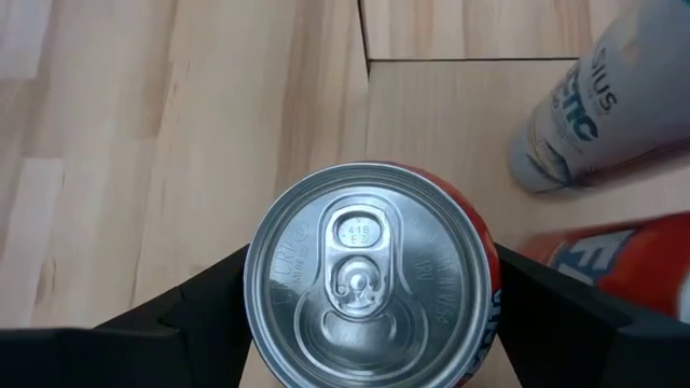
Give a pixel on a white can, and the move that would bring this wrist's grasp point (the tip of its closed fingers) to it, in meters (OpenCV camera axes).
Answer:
[578,119], offset (0.078, -0.047, 0.020)

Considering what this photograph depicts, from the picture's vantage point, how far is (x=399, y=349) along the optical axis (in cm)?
7.5

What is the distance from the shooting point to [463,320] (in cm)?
7.4

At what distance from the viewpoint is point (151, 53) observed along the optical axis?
31.7 centimetres

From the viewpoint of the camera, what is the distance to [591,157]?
0.441ft

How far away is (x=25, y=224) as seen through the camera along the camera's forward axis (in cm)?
30.5

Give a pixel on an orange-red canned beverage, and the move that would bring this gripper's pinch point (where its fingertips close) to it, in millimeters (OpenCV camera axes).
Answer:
[367,282], offset (-5, 1, -31)

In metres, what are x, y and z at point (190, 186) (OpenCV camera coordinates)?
(-0.126, -0.007, 0.289)

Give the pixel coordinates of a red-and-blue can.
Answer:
(636, 259)

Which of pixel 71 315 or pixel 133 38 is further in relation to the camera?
pixel 133 38

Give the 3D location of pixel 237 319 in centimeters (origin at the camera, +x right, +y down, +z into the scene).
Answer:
(-2.5, 2.9, 8.2)

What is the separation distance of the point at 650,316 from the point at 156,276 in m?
0.302

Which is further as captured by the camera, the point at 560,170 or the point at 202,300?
the point at 560,170

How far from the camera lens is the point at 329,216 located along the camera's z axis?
82mm

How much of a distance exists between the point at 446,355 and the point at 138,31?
1.241ft

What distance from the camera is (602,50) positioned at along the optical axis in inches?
4.46

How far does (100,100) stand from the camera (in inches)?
12.47

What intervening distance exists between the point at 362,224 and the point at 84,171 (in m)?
0.325

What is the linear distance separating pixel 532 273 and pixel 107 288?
317 millimetres

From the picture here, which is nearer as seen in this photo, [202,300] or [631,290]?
[202,300]
